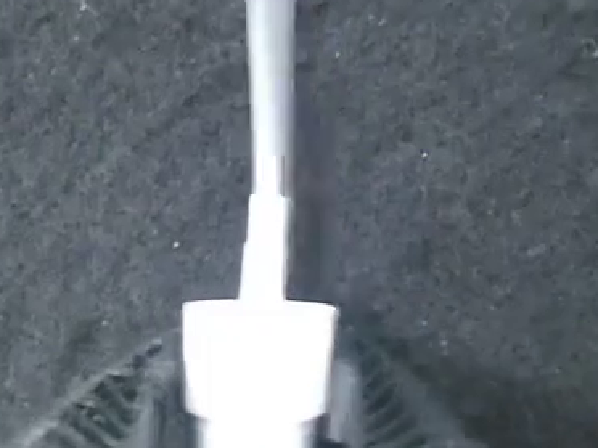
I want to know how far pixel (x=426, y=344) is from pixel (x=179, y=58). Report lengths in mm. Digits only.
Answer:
65
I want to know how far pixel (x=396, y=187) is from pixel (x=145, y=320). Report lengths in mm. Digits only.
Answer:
49
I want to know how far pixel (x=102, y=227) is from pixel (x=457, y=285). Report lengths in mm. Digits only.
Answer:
62
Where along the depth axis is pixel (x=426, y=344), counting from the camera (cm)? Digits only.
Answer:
12.4
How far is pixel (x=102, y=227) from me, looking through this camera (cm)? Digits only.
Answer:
12.7
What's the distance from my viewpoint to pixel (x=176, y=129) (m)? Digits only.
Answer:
0.127
